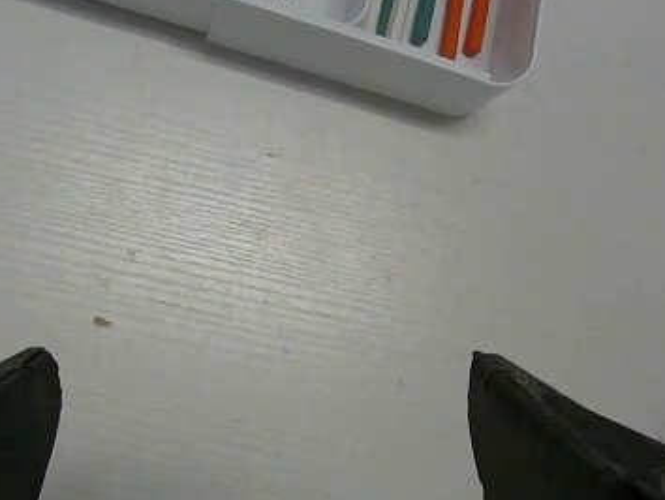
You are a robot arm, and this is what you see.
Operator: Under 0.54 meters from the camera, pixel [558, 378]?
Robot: yes
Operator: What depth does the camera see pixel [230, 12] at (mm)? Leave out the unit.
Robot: 296
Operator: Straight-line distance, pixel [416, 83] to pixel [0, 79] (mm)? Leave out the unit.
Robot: 174
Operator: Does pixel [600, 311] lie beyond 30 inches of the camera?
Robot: no
